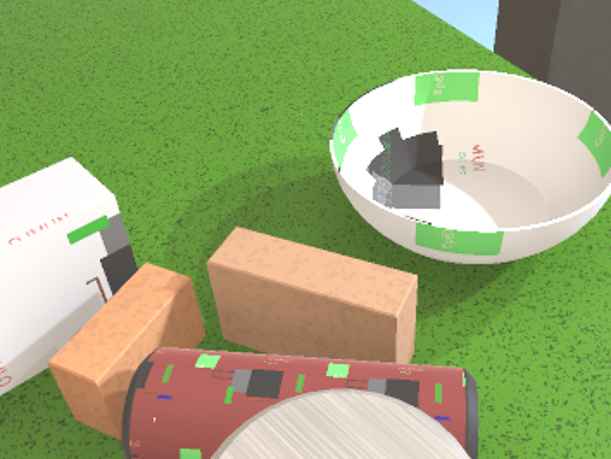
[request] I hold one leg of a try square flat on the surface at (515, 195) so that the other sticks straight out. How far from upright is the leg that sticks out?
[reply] Approximately 0°
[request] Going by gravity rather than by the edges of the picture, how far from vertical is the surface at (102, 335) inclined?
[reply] Approximately 90°
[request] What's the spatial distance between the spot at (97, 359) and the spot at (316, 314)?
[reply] Approximately 9.3 cm
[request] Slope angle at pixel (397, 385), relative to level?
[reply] Approximately 7°
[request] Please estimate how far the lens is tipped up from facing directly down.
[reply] Approximately 49°
